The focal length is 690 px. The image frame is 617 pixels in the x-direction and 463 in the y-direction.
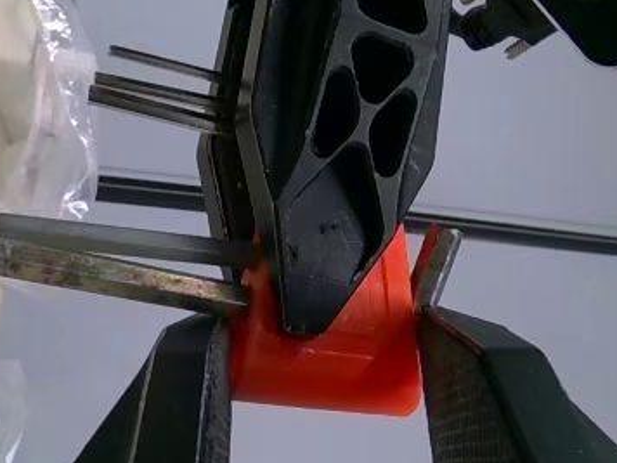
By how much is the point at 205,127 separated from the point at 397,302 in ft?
0.145

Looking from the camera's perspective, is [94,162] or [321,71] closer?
[321,71]

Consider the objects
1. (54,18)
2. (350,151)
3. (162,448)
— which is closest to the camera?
(162,448)

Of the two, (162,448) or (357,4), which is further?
(357,4)

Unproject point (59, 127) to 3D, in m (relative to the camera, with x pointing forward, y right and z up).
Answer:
(0.466, -0.173, 0.073)

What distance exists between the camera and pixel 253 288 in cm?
9.4

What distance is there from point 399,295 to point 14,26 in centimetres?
45.1

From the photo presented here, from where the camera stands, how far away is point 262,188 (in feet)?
0.300

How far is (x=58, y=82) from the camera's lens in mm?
459

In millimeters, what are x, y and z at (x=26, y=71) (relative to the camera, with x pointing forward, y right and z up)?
(462, -195, 112)

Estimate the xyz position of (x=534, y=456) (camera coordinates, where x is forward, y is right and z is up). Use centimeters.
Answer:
(6.5, 2.1, -2.1)

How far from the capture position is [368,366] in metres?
0.094

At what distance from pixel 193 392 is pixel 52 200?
44.1 cm

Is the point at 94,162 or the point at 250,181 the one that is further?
the point at 94,162

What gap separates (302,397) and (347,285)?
1.7cm

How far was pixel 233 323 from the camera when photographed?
0.093 meters

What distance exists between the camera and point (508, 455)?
67mm

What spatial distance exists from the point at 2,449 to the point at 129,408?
397 mm

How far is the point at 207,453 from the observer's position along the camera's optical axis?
0.210 feet

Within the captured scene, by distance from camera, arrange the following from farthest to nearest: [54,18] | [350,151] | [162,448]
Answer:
[54,18] → [350,151] → [162,448]

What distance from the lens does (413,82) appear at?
0.097 metres

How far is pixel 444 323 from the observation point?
0.088 meters

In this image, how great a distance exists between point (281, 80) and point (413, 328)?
39 millimetres
